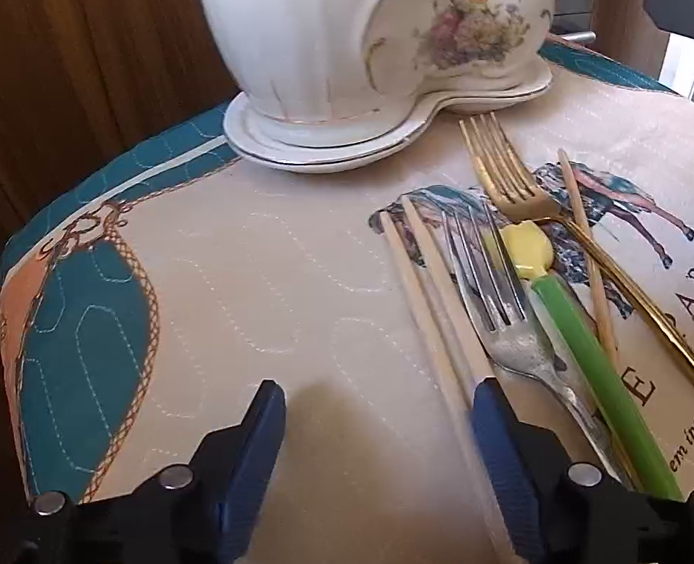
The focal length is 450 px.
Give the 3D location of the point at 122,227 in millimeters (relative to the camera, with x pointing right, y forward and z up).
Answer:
(-102, 183, 24)

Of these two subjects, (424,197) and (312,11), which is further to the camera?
(424,197)

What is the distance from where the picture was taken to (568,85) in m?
0.244

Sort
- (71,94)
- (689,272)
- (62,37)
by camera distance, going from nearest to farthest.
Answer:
(689,272) < (62,37) < (71,94)

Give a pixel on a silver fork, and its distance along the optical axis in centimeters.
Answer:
(497, 308), 14.6 centimeters

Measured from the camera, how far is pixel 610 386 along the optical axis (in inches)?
4.52

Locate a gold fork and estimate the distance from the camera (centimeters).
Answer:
(629, 280), 14.7 centimeters

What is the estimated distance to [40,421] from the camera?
128mm

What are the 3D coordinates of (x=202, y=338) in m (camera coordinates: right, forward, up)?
(-0.050, 0.149, -0.019)

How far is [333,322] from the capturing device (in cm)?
14.9

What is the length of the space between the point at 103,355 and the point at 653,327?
20.0 centimetres

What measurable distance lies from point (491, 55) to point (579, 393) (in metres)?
0.153

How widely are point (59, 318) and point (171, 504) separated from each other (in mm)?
126

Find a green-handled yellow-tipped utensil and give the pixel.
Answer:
(591,351)

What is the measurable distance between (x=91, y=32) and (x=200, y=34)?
0.111 metres

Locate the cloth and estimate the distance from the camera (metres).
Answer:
[250,315], 0.154 metres

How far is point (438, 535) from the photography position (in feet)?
0.337

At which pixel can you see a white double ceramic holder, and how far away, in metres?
(352, 11), 0.127 metres

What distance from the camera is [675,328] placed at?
0.434ft

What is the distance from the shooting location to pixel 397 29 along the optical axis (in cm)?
14.0

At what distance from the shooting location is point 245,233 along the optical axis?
179 millimetres

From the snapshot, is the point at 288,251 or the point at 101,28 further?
the point at 101,28
